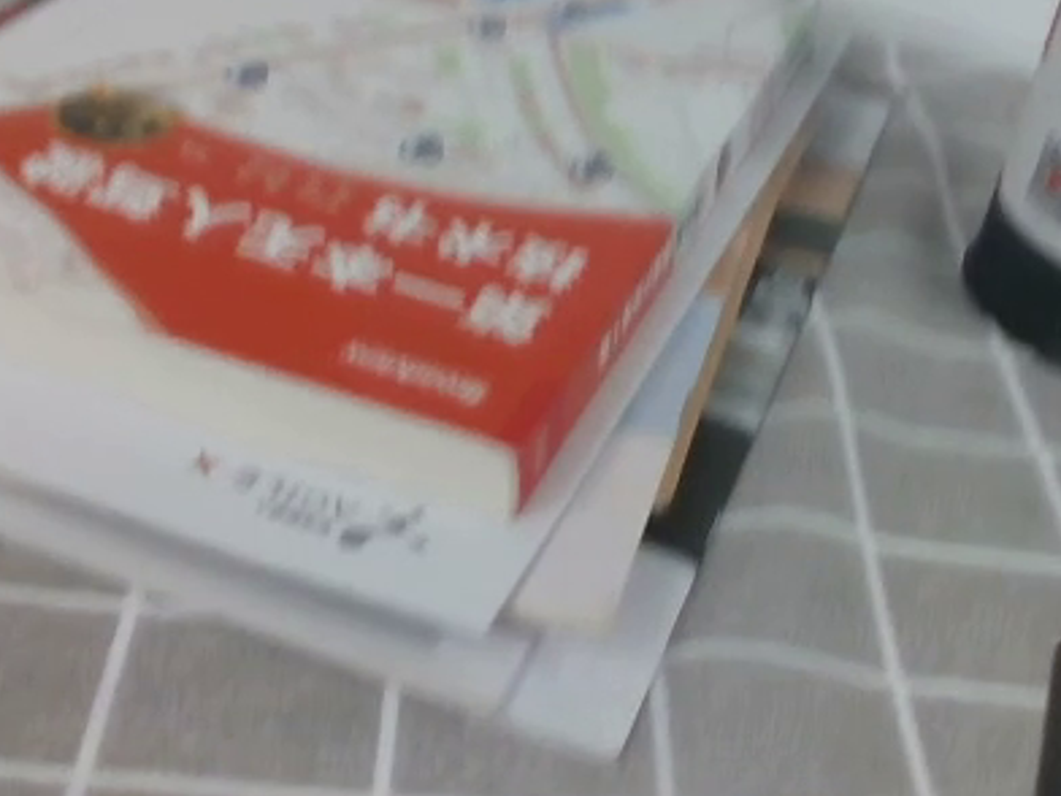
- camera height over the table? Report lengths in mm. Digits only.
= 223
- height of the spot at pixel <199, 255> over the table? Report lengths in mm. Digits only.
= 32
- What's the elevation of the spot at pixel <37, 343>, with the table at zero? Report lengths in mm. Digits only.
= 22
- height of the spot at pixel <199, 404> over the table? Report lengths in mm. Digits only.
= 21
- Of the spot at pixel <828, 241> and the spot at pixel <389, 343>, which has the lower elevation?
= spot at pixel <828, 241>
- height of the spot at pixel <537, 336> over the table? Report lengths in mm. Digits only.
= 33
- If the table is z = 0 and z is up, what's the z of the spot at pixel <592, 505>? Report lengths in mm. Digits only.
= 17
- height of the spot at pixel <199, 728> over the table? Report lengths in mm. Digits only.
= 0
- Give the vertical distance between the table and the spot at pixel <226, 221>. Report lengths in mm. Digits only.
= 32
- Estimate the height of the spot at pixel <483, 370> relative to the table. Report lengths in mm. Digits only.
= 33
